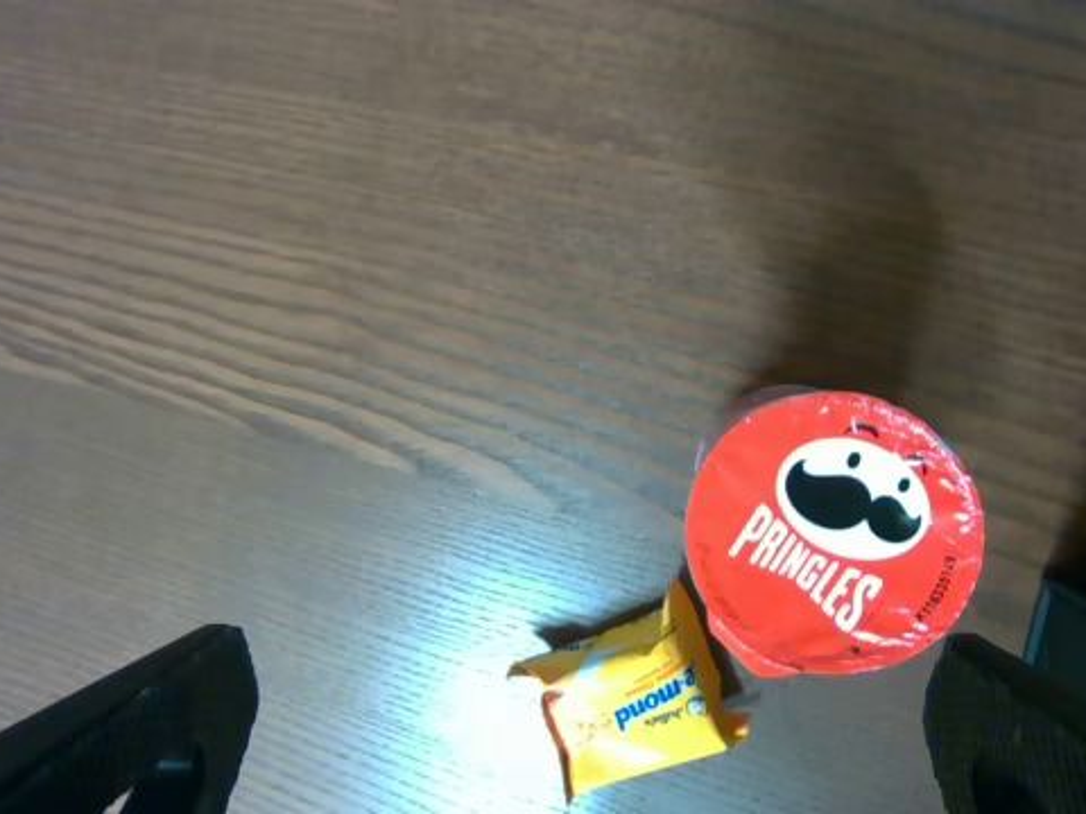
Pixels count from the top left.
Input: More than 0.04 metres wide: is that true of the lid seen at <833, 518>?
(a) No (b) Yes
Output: b
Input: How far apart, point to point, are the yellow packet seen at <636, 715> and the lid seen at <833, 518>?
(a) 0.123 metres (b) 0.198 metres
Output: a
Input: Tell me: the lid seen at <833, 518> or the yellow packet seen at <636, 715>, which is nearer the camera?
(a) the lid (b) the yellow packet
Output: a
